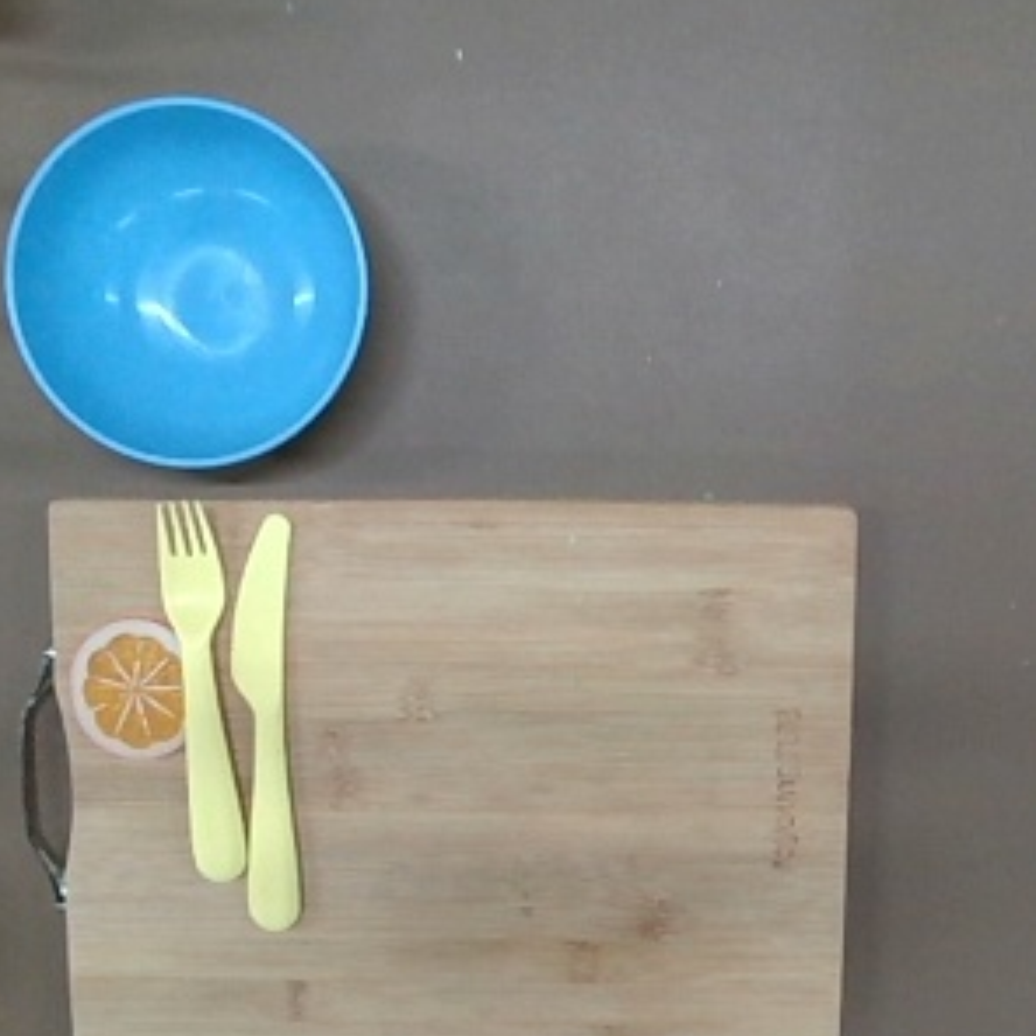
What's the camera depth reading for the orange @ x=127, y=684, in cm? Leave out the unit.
55.4
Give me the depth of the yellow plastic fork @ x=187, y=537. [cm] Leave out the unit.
54.6
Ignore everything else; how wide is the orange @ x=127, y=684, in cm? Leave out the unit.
4.5
